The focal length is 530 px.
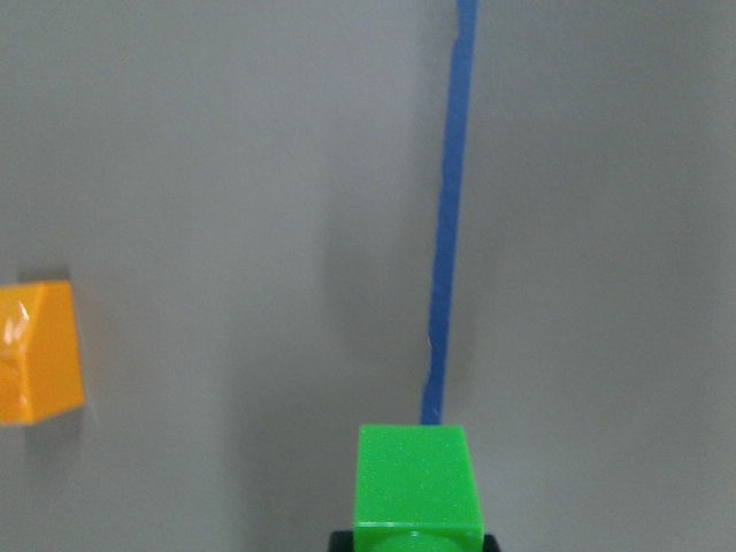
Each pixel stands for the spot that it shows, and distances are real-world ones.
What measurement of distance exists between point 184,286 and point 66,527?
0.497ft

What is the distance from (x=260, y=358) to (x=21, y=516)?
16.8 cm

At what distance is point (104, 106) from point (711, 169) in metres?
0.296

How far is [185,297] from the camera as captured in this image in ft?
0.898

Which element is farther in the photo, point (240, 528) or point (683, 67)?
point (240, 528)

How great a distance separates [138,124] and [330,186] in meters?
0.105

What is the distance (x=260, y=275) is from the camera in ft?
0.880

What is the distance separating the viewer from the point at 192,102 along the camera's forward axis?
10.55 inches

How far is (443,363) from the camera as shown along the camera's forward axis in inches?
10.20

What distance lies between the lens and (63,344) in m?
0.285

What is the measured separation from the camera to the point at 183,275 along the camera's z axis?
10.76 inches

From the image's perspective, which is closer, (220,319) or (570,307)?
(570,307)

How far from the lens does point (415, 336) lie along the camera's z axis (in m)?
0.260

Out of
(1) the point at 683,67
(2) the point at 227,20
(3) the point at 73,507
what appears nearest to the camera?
(1) the point at 683,67

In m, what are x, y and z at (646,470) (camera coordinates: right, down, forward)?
(0.131, 0.093, 0.251)

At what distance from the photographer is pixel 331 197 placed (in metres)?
0.262

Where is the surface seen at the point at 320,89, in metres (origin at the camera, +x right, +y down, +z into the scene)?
(-0.024, -0.090, 0.260)

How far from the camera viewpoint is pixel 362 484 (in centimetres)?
14.6

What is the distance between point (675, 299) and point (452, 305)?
10.2 centimetres

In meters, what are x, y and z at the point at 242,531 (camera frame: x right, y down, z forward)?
(-0.067, 0.136, 0.281)

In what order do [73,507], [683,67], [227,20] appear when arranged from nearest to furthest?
[683,67]
[227,20]
[73,507]

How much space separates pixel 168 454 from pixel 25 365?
87 mm
